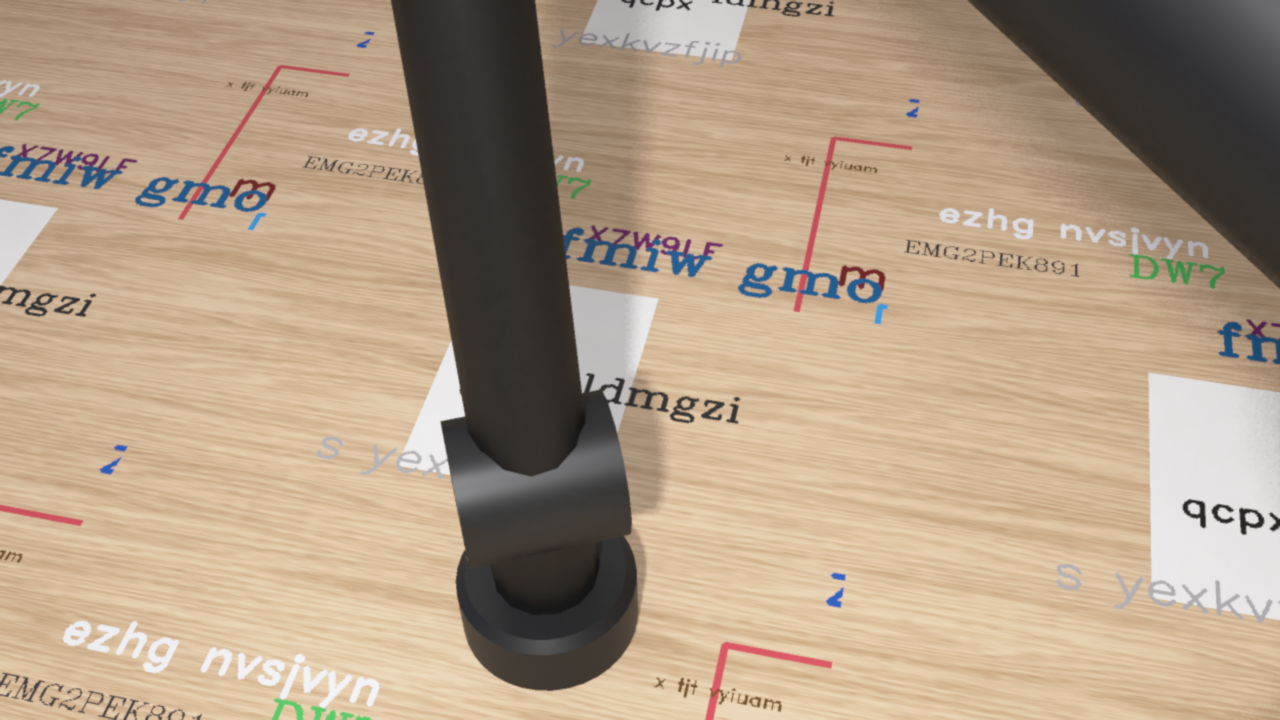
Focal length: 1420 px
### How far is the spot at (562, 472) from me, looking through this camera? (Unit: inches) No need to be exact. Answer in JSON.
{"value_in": 19}

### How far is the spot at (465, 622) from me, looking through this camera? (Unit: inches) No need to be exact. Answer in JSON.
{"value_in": 22}

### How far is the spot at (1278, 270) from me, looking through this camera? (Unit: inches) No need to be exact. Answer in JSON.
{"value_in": 7}

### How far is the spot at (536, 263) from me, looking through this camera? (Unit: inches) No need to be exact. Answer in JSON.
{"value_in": 17}

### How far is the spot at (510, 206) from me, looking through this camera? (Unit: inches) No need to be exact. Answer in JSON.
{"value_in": 17}

